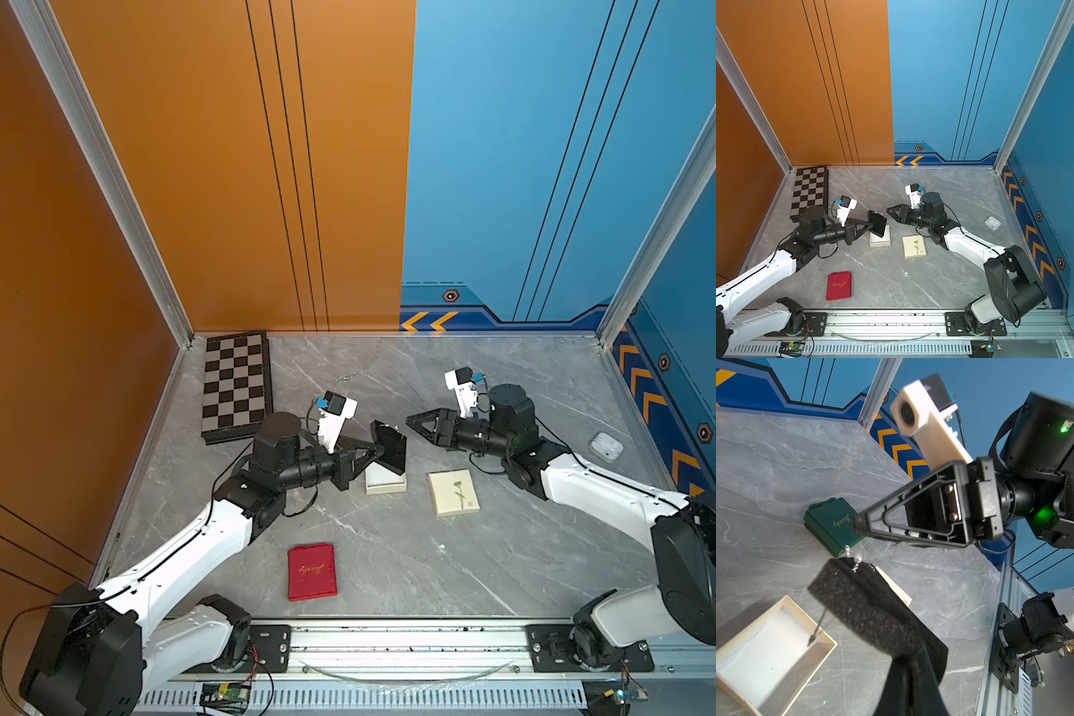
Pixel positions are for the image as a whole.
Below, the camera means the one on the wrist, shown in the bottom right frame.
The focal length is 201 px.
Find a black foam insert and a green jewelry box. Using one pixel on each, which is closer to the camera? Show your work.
Black foam insert: pixel (867, 606), depth ≈ 7.6 cm
Green jewelry box: pixel (833, 525), depth ≈ 34.2 cm
Depths: 7.6 < 34.2
Closer: black foam insert
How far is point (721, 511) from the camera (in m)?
0.290
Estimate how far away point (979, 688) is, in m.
0.364
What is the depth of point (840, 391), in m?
0.637
